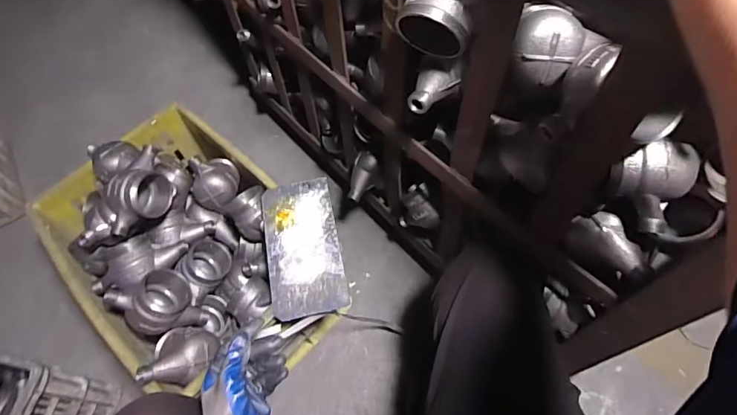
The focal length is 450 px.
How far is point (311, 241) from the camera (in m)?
0.748
